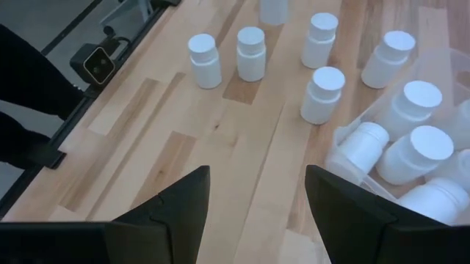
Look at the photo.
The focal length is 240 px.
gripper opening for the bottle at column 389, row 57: 4 cm.
